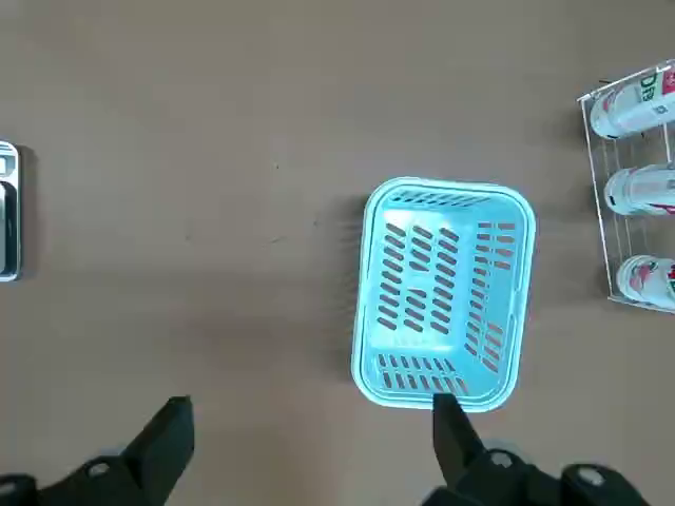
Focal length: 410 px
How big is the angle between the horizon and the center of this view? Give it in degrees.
86°
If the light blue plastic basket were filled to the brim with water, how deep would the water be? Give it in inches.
5.8 in
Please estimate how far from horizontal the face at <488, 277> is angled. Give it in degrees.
86°
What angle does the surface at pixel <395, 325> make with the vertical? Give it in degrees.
89°
